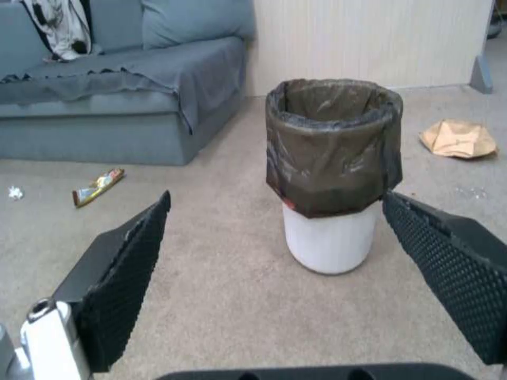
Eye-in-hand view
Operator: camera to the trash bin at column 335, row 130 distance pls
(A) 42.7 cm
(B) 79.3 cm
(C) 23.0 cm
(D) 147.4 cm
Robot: A
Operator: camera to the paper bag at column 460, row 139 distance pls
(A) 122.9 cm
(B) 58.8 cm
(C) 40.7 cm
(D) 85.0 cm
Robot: D
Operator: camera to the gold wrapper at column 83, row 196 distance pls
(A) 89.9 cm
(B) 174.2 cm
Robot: A
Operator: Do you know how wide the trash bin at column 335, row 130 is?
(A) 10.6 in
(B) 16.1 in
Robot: A
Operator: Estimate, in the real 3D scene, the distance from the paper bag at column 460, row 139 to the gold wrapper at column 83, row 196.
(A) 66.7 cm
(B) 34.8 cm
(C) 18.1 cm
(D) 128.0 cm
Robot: D
